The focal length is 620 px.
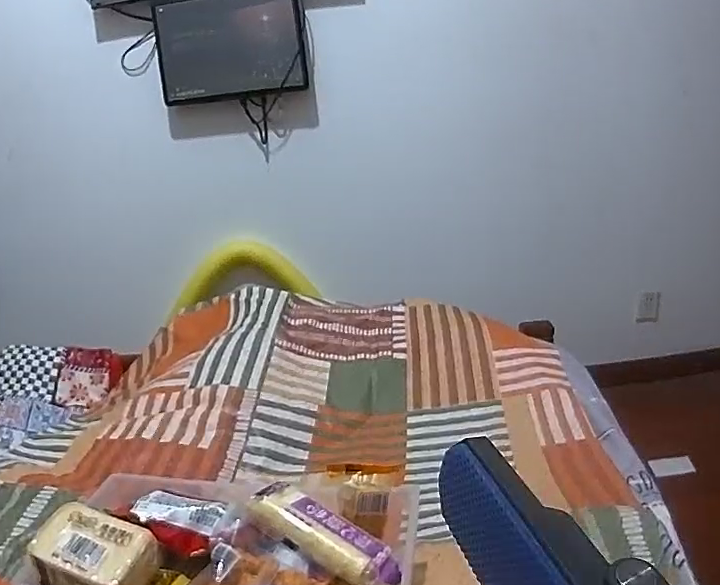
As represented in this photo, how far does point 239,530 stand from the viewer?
15.54 inches

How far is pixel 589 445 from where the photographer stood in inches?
26.08

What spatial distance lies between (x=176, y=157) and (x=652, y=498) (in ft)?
4.870

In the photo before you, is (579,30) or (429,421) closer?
(429,421)

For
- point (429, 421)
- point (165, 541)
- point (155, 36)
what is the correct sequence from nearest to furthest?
point (165, 541) < point (429, 421) < point (155, 36)

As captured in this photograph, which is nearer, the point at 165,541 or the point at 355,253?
the point at 165,541

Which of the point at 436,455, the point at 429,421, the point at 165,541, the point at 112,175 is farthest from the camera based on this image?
the point at 112,175

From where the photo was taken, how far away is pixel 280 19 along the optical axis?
1.493 m

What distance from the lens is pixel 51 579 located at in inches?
13.33

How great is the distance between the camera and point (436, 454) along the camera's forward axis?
0.698m

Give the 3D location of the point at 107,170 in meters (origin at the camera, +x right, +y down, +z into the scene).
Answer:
(-0.724, -0.360, 1.667)

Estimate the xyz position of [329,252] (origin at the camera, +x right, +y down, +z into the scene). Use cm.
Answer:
(-8.7, -11.4, 177.4)

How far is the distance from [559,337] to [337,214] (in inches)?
31.53

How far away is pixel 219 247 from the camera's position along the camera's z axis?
175.4cm

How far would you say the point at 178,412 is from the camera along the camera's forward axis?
748 millimetres

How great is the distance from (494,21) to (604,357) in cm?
107.4

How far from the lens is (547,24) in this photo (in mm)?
1600

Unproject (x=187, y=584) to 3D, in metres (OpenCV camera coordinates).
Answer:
(-0.109, 0.206, 0.388)

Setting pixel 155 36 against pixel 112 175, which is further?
pixel 112 175

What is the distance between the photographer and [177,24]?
1480mm

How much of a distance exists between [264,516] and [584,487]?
319 mm

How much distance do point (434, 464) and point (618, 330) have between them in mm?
1431

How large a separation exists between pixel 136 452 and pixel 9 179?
1.376 meters
